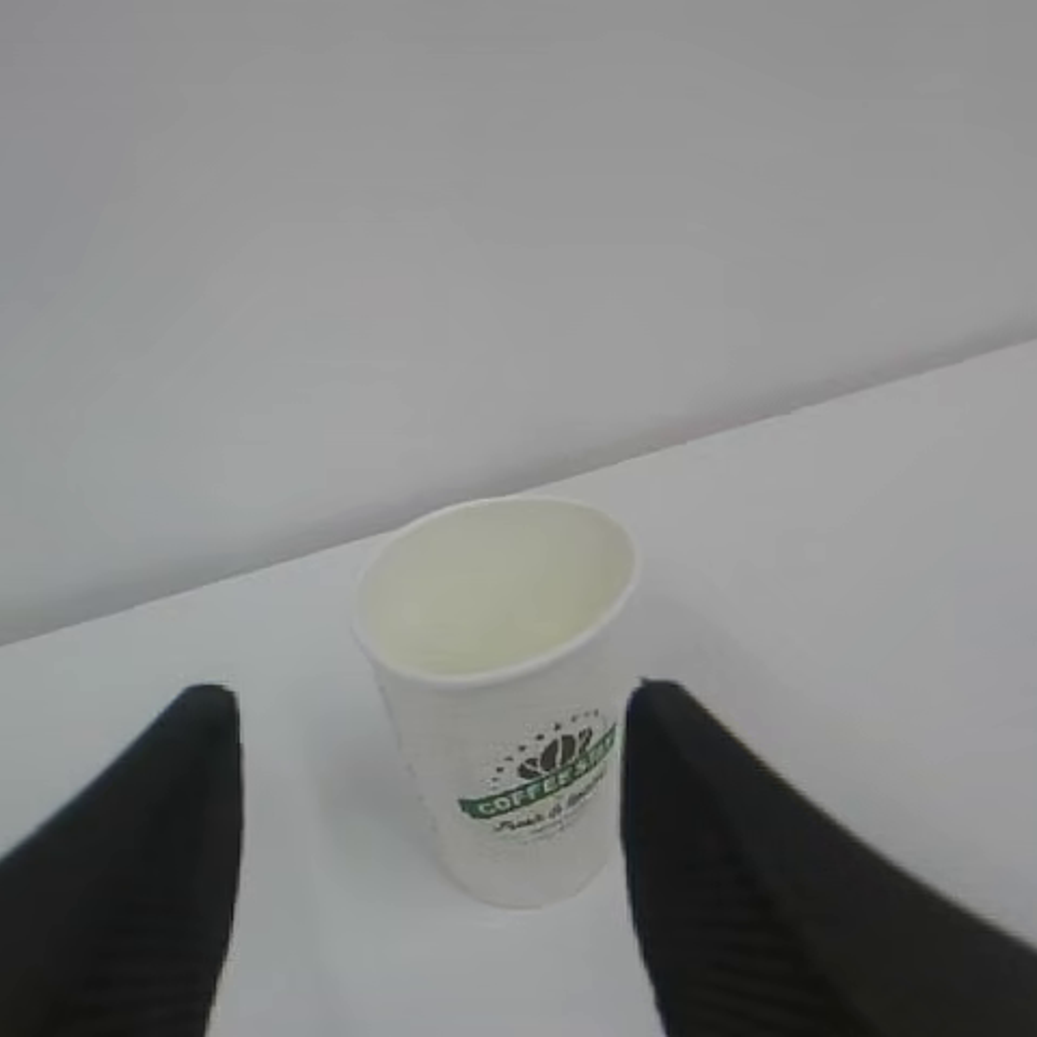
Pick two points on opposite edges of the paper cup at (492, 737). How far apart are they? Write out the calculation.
Actual size ≈ 13.3 cm
Edge pixels: (489, 901), (497, 499)
Size in pixels = √((497 − 489)² + (901 − 499)²) = 402 px
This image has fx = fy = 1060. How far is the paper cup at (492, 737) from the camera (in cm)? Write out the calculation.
Depth = focal length × actual size ÷ size in pixels = 1060 × 13.3 ÷ 402 = 35.1 cm
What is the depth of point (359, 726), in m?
0.437
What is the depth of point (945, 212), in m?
0.590
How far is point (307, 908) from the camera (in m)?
0.365
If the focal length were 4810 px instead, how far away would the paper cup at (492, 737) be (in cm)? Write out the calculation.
Depth = focal length × actual size ÷ size in pixels = 4810 × 13.3 ÷ 402 = 159.1 cm
